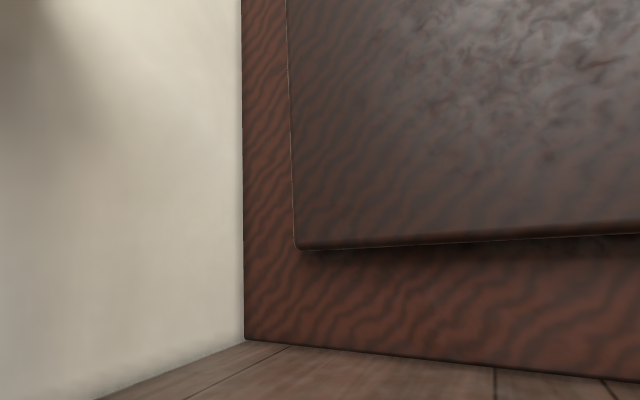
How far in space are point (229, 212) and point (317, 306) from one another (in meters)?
0.300

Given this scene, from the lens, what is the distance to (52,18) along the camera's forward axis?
18.59 inches

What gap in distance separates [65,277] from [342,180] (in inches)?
18.03

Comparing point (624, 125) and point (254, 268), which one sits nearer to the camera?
point (624, 125)

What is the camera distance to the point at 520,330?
48.2 centimetres

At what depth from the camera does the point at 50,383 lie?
417 mm

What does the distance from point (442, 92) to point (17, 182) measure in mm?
637

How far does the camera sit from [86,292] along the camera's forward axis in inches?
18.38

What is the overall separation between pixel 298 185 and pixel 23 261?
1.412 feet

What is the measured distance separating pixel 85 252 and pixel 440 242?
1.812 ft

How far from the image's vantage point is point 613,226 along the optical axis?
0.402 metres

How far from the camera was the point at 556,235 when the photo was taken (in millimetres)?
435

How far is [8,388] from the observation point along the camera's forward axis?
1.254ft

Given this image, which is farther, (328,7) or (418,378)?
(328,7)

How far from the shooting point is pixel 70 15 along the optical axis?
0.495m

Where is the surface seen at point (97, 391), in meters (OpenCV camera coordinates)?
(-0.331, 0.285, 0.463)

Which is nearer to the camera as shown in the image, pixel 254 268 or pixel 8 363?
pixel 8 363

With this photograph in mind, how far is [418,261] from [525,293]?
16.6 centimetres

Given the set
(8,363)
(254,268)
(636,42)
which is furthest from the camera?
(254,268)

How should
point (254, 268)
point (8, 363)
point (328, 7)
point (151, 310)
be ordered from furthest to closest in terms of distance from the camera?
point (254, 268)
point (328, 7)
point (151, 310)
point (8, 363)

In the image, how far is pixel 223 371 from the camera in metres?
0.545

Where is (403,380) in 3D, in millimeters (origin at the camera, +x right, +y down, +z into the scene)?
(126, 272, 470)

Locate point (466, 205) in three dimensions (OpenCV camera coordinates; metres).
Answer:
(0.228, 0.009, 0.486)
